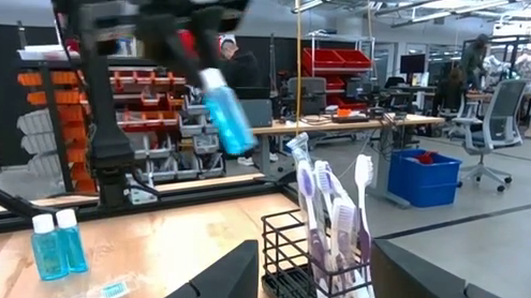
[request] If the image were rotated by 180 degrees, would the toothbrush near (306, 181) lie to the left or right of the blue bottle near (50, 261)?
[reply] left
[request] Is the x-value of the toothbrush near (306, 181) larger than that of the white cap near (44, 224) in the image?
[reply] yes
[request] Going from the top of the image toward the bottom, which do you get to later: the toothbrush near (306, 181) or the blue bottle near (50, 261)?
[reply] the blue bottle
[request] Which way should the camera pan to push the blue bottle near (50, 261) further from the centre of the view, right or left?
[reply] right
